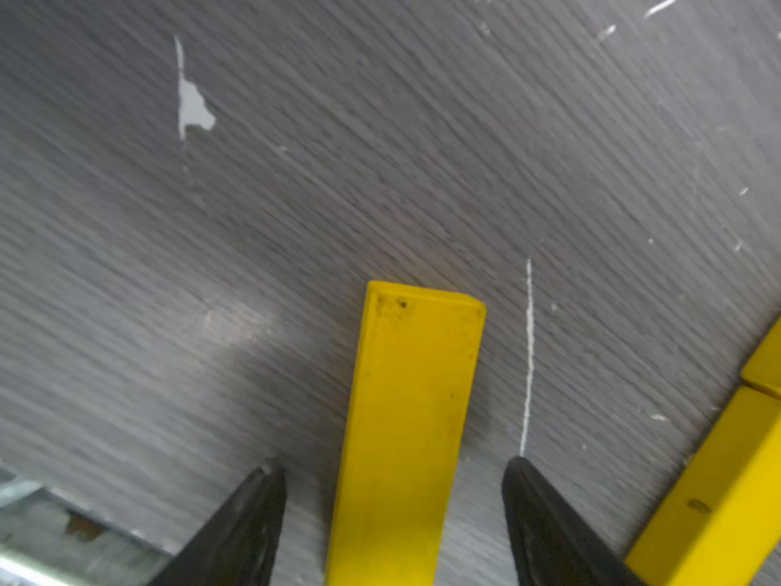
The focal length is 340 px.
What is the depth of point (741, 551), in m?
0.107
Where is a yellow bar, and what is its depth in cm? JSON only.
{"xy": [421, 332], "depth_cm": 7.6}
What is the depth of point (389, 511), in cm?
8.3
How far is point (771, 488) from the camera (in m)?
0.104
